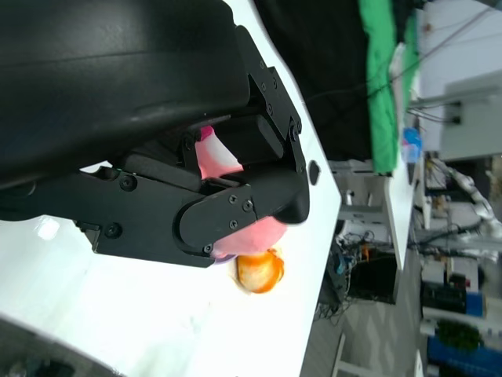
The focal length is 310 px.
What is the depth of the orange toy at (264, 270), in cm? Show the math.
Real span ≈ 7.9 cm
Endpoints: (236, 277), (284, 267)
Span in the image = √((284 - 236)² + (277 - 267)²) = 49 px
Depth = focal length × real span / span in the image = 310 × 7.9 / 49 = 50.0 cm
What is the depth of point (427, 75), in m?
2.14
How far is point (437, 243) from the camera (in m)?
2.71
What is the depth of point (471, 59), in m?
1.98
